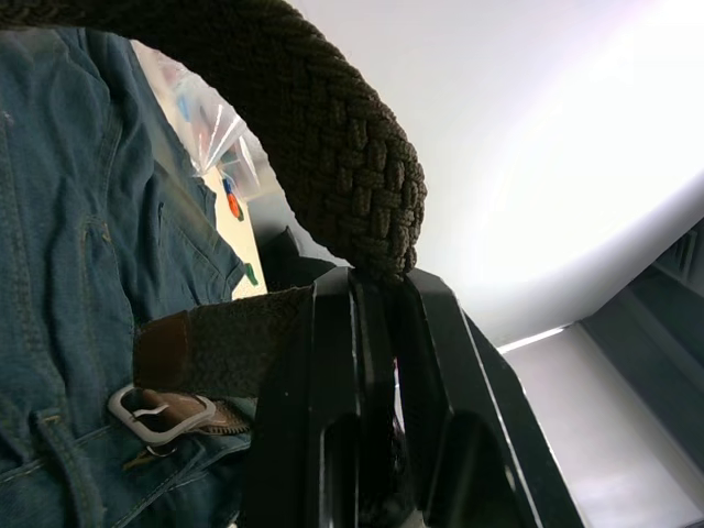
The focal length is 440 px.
Comparing how far the surface at (x=41, y=344) and the surface at (x=550, y=30) are from the camera, the farther is the surface at (x=550, y=30).
